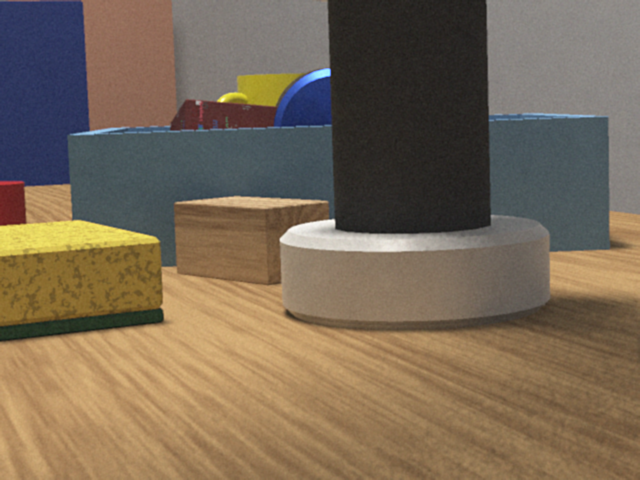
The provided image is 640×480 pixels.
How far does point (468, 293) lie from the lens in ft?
1.601

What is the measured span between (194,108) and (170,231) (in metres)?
0.099

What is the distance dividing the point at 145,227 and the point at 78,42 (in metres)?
1.892

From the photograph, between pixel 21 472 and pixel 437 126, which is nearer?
pixel 21 472

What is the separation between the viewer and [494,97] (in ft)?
12.852

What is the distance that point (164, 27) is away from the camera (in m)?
4.007

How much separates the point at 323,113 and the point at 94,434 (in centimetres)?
43.3

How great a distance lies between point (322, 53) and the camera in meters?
4.279

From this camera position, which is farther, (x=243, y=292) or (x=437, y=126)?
(x=243, y=292)

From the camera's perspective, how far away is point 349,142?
51.6 centimetres

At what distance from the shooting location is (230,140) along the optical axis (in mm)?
703

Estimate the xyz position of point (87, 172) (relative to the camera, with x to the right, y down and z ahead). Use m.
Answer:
(-0.128, -0.037, 0.702)

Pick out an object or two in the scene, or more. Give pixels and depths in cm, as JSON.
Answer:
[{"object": "block", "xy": [238, 236], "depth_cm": 63.6}]

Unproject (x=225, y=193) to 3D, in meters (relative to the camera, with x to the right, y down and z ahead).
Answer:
(-0.052, -0.026, 0.706)

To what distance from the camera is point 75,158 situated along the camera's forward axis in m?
0.701

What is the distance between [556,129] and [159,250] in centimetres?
28.0

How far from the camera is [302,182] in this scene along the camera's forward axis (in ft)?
2.320

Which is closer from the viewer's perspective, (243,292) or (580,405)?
(580,405)
